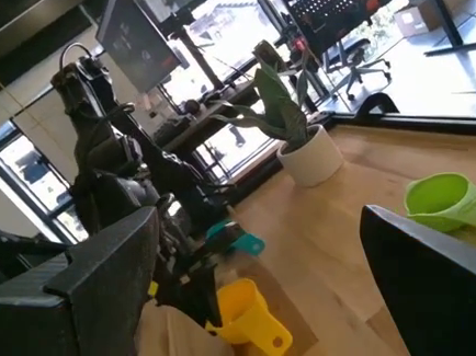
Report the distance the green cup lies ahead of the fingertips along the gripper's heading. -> 197 mm.
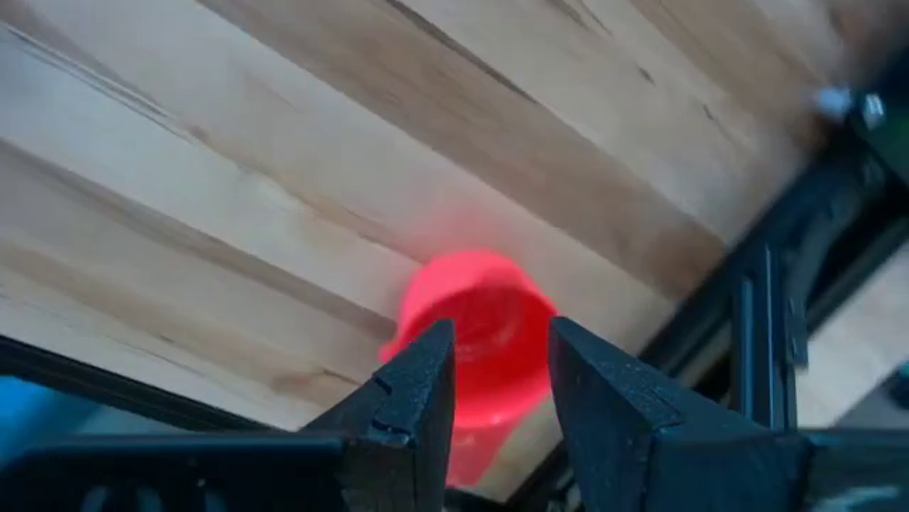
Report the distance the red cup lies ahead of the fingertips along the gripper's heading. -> 103 mm.
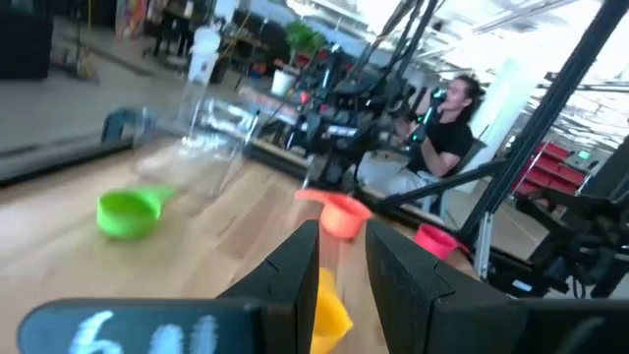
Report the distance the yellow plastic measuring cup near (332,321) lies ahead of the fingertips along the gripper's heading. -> 162 mm.
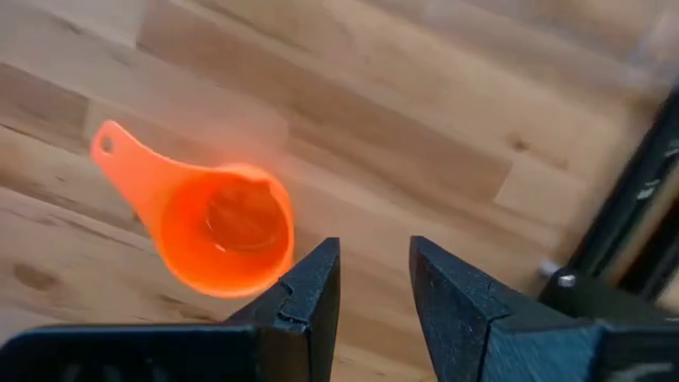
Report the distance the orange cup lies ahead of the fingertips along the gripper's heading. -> 147 mm.
